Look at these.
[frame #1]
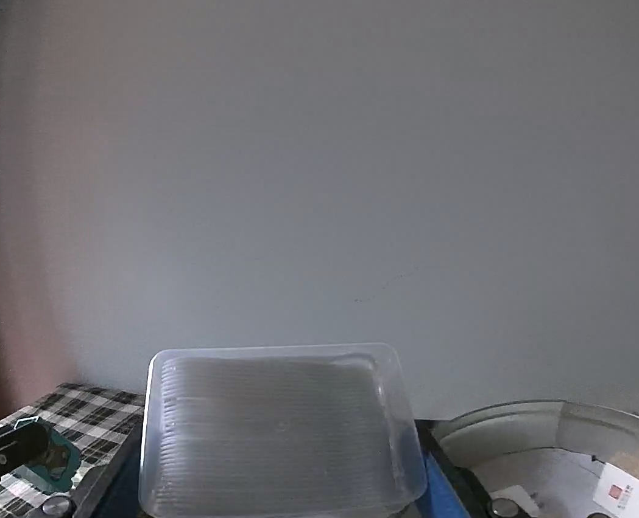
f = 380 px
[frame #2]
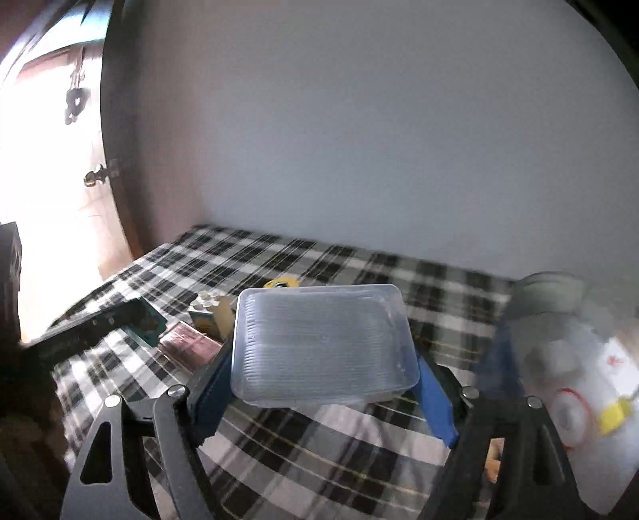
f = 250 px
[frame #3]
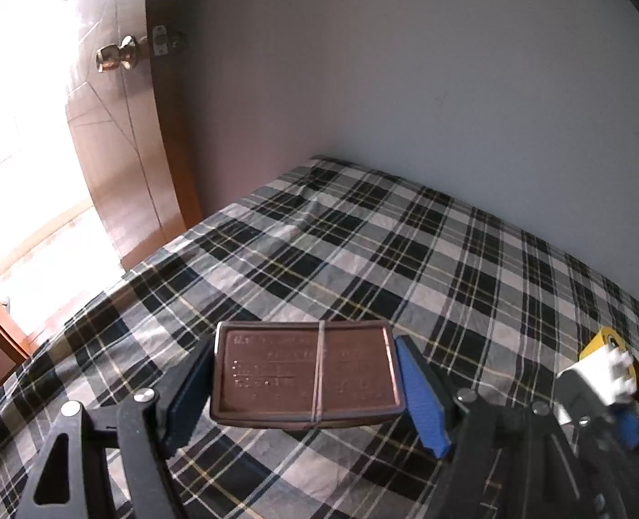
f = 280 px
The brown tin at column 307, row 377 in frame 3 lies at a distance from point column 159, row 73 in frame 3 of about 46.7 cm.
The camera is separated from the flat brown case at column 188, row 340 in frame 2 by 20.3 cm.
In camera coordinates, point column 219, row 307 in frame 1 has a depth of 44.1 cm.
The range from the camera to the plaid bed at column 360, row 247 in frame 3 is 23.3 cm.
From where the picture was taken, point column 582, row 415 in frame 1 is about 25.6 cm away.
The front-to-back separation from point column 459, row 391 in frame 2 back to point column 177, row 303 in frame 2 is 21.0 cm.
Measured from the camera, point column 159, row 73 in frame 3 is 31.1 cm away.
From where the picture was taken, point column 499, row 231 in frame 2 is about 26.6 cm away.
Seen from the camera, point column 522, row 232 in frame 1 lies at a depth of 34.1 cm.
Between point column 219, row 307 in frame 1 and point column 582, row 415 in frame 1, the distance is 41.5 cm.
